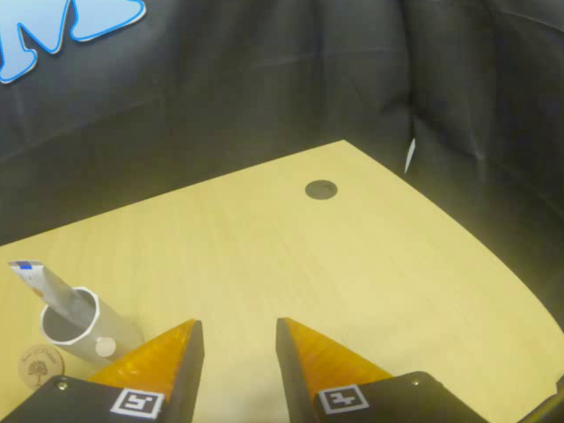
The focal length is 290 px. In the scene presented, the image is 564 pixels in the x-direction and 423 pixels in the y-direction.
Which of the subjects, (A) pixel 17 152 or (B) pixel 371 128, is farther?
(B) pixel 371 128

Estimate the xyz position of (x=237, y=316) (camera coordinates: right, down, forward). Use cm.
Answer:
(-4.8, 13.8, 30.3)

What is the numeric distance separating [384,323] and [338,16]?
63.4 centimetres

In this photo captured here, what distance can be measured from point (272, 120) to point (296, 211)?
24.5cm

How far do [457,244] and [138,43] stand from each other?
63.0cm

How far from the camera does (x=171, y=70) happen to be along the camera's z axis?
1.374 feet

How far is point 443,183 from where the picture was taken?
612mm

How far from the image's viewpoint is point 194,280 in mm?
349

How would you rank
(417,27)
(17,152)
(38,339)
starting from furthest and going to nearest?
(417,27), (17,152), (38,339)

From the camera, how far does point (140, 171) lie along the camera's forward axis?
1.655 ft

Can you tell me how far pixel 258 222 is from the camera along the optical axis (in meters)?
0.425

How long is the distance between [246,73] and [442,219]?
450mm

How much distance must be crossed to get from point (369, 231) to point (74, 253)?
49.1 cm

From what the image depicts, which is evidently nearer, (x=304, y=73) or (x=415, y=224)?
(x=415, y=224)

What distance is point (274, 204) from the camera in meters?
0.456

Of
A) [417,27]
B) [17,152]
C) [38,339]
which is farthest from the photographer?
[417,27]

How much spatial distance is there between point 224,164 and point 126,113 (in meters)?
0.233

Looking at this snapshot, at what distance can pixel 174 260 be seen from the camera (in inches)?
14.92

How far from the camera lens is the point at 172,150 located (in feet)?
1.665

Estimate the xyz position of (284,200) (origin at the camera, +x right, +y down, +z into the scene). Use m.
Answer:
(0.005, -0.019, 0.460)

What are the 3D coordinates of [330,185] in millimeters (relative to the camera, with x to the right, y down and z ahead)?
(84, -49, 479)

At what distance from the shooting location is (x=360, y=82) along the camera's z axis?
56.6 cm

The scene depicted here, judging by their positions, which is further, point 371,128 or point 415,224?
point 371,128
